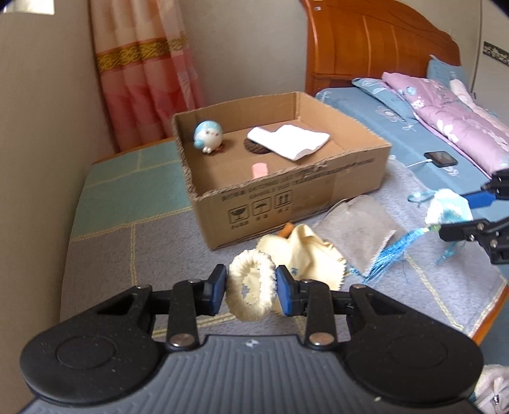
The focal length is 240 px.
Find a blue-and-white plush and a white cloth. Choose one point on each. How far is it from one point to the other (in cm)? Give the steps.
Blue-and-white plush: at (207, 132), depth ≈ 34.4 cm
White cloth: at (292, 141), depth ≈ 34.6 cm
Difference in the image plane ≈ 13.0 cm
Depth difference = 34.6 − 34.4 = 0.2 cm
Total distance = √(difference in the image plane² + depth difference²) = √(13.0² + 0.2²) = 13.0 cm
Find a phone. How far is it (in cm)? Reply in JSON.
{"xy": [441, 158], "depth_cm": 58.9}
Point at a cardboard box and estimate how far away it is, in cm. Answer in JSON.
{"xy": [234, 207], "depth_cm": 22.2}
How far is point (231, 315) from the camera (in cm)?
20.4
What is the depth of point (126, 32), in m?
0.47
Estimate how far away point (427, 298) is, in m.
0.19
